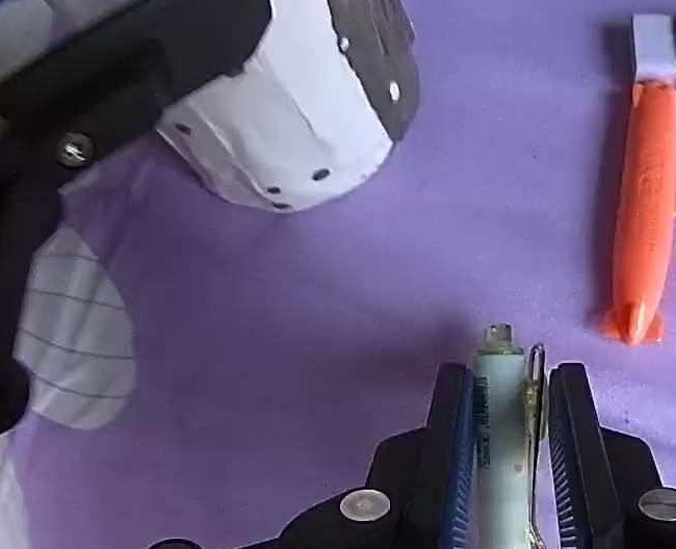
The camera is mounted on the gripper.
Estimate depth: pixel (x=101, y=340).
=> 17.6 cm
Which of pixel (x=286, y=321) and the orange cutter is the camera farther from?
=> pixel (x=286, y=321)
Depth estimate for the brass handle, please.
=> I don't see the brass handle anywhere in the frame.
